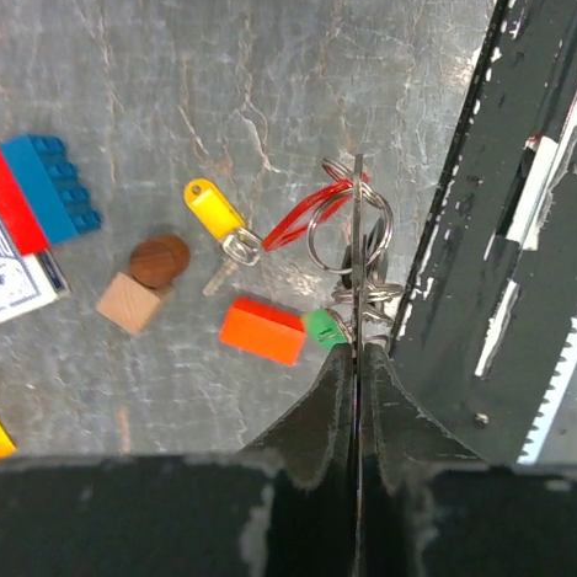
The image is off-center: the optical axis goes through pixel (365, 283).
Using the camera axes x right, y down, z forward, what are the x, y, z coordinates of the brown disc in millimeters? (-124, -14, 321)
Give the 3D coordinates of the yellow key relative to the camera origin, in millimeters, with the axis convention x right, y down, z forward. (-99, -49, 340)
